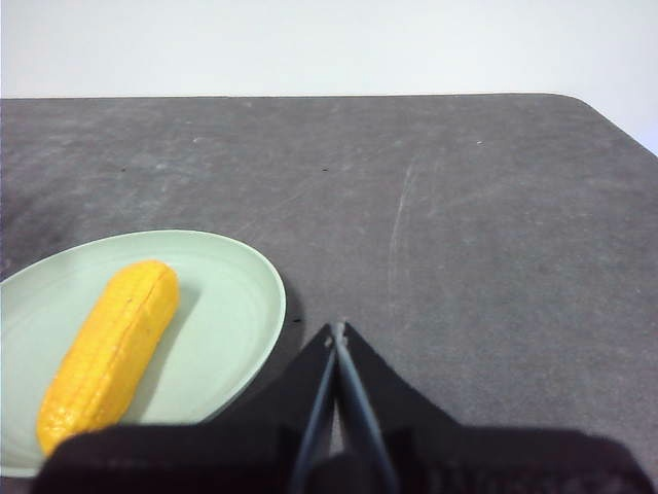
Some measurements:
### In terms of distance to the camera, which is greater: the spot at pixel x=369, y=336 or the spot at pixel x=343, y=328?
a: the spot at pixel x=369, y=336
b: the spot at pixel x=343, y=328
a

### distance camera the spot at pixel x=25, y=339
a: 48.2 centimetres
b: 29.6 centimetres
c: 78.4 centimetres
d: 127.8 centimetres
b

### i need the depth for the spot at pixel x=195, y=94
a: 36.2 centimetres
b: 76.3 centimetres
b

